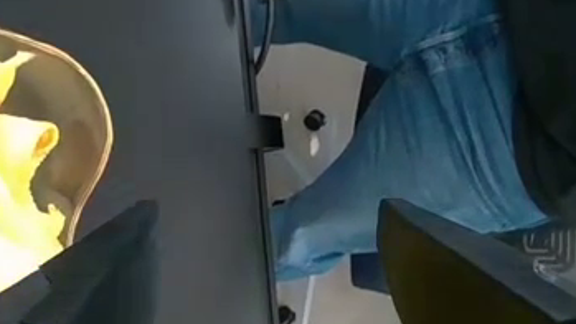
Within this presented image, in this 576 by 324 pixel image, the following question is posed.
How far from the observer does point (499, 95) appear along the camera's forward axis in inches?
29.57

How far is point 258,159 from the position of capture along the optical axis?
15.50 inches

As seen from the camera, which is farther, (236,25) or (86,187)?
(236,25)

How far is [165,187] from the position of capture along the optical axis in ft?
1.081

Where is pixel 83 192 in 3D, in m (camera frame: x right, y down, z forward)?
(-0.076, 0.011, 0.191)

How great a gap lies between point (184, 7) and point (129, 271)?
30.6cm

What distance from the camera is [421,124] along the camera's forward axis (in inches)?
32.37

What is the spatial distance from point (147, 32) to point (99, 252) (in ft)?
0.916

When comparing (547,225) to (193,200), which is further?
(547,225)

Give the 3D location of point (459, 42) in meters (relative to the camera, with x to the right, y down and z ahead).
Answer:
(0.240, -0.171, 0.788)

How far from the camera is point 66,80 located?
18.3 centimetres

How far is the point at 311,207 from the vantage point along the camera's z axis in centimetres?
95.4

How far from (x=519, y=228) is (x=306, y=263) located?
366 millimetres

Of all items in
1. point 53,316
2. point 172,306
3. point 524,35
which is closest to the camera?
point 53,316

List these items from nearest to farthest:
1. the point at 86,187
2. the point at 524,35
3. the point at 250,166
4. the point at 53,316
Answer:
the point at 53,316
the point at 86,187
the point at 250,166
the point at 524,35

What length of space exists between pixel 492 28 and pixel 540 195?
0.760ft

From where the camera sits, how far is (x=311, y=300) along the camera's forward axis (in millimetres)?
1634

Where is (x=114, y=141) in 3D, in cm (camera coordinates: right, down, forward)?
(-10.3, -1.2, 30.5)

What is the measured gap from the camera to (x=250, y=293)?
375 mm

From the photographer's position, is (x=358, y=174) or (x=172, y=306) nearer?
(x=172, y=306)

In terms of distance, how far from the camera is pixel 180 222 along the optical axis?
13.23 inches

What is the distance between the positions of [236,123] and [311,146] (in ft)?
4.459

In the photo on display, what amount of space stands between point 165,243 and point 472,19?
61.2cm
